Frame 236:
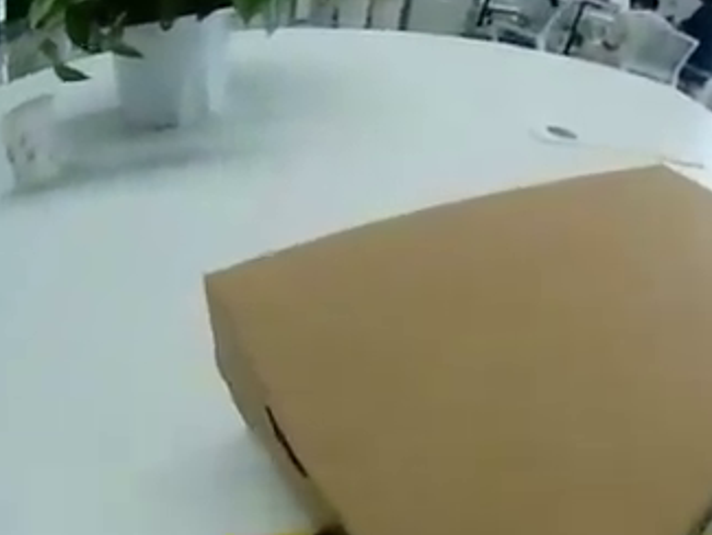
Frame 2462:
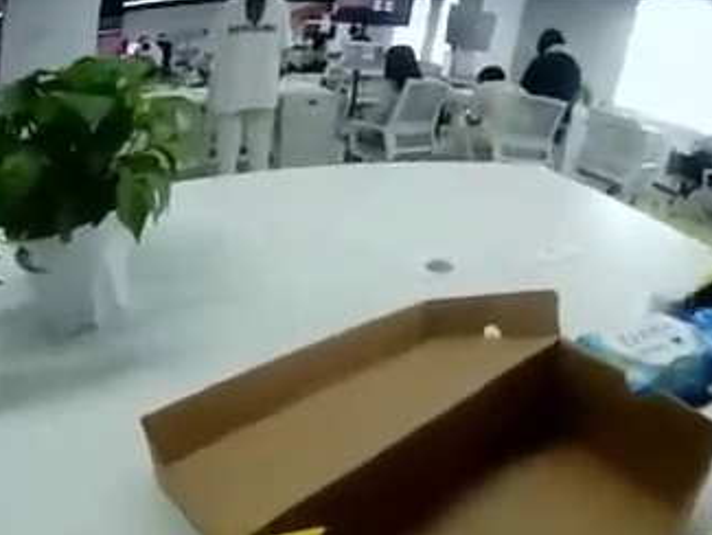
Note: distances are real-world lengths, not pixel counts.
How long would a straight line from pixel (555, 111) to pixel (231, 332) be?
approx. 3077 mm
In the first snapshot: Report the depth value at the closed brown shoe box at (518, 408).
approx. 104 mm
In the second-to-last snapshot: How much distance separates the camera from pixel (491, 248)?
approx. 154 mm
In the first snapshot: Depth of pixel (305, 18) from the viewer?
approx. 3075 mm
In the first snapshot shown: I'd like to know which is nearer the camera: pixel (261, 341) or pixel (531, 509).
pixel (531, 509)
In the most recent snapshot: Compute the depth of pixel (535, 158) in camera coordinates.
approx. 3086 mm
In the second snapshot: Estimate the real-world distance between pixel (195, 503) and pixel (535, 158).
approx. 3281 mm
